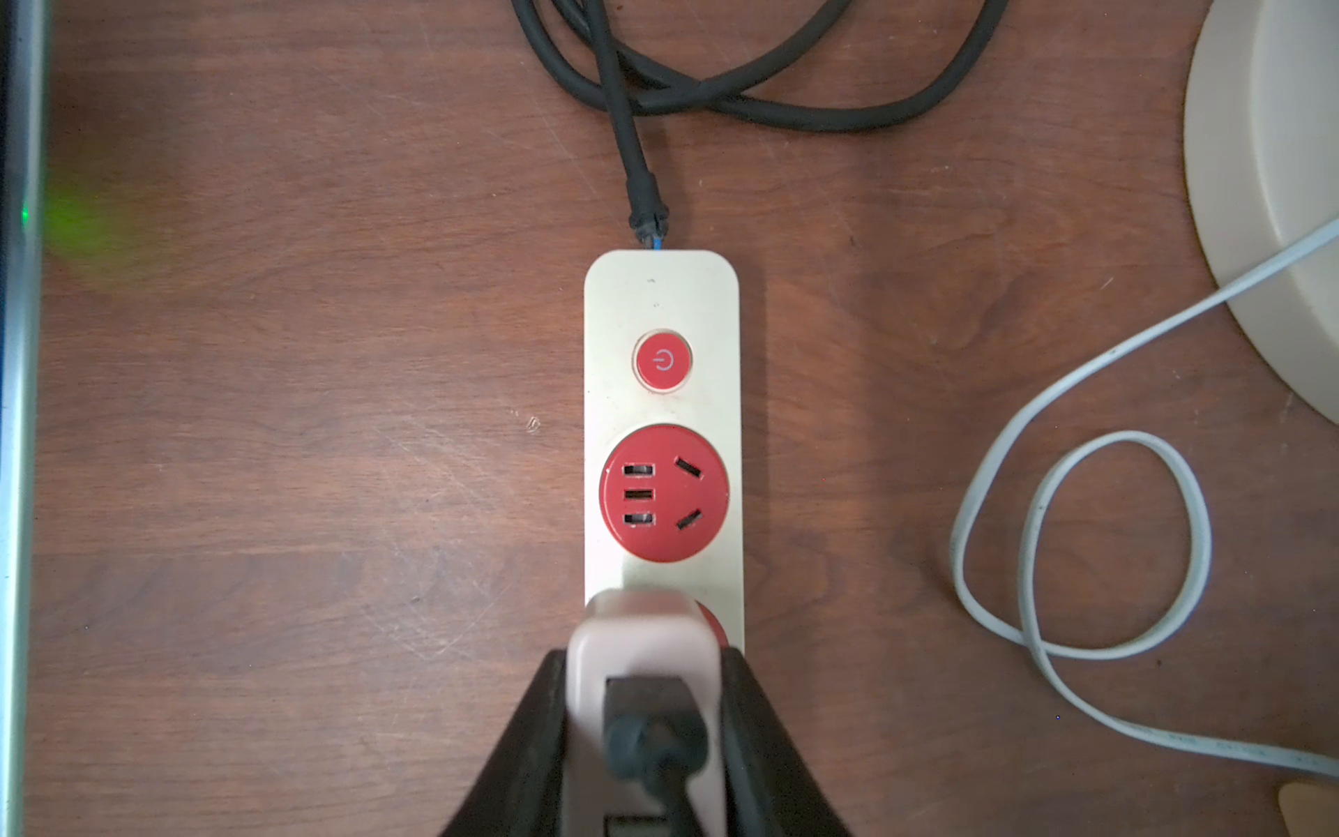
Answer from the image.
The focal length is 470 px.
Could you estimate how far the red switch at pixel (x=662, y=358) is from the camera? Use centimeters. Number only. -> 13.6
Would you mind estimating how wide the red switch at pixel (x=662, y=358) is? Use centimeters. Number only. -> 1.6
